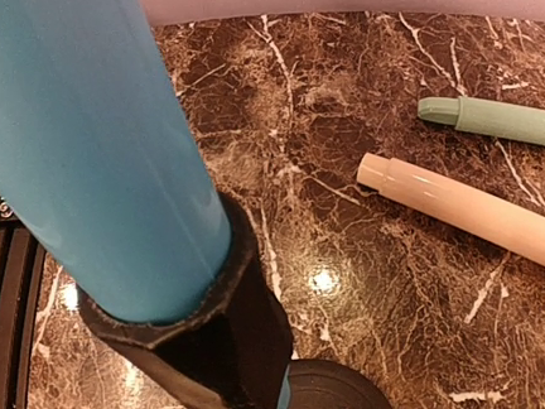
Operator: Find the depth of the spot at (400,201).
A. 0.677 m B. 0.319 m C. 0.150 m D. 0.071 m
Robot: B
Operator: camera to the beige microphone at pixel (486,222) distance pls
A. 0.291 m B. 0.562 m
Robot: A
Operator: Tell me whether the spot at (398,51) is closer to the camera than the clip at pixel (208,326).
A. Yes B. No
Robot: B
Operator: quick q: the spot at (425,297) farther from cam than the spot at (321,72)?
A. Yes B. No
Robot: B
